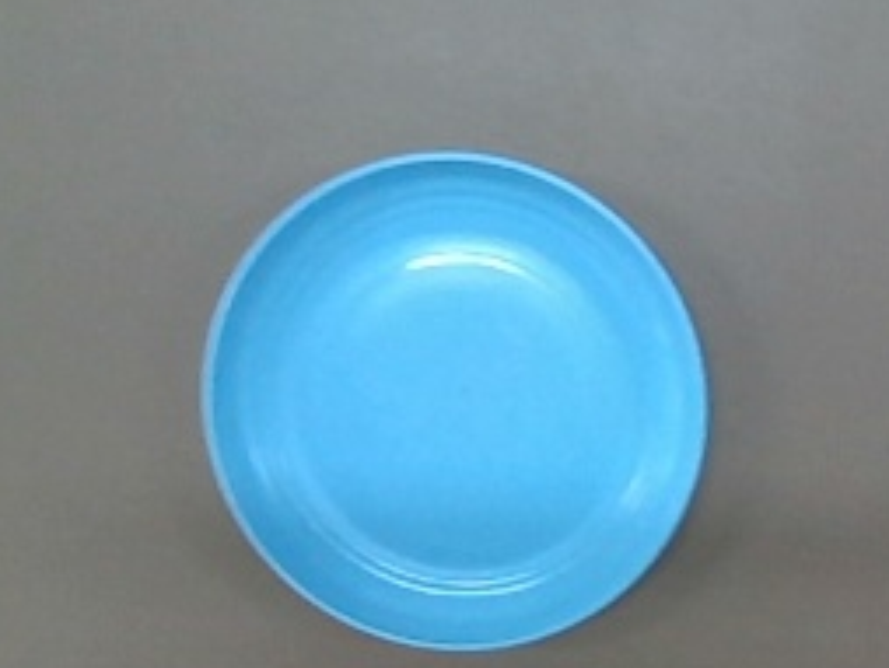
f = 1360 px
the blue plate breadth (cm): 19.8
